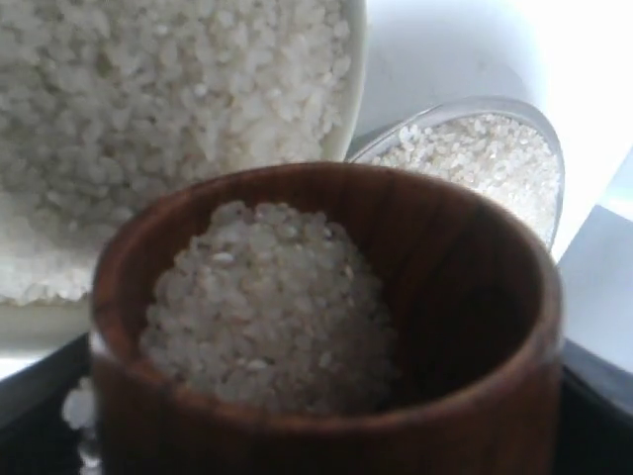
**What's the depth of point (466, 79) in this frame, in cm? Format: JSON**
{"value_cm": 24}

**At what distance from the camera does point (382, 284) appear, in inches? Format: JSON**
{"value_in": 5}

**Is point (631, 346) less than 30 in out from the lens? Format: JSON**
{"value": true}

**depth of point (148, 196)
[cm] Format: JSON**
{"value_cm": 11}

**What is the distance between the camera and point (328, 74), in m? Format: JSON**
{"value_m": 0.12}

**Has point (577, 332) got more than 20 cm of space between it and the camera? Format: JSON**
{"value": true}

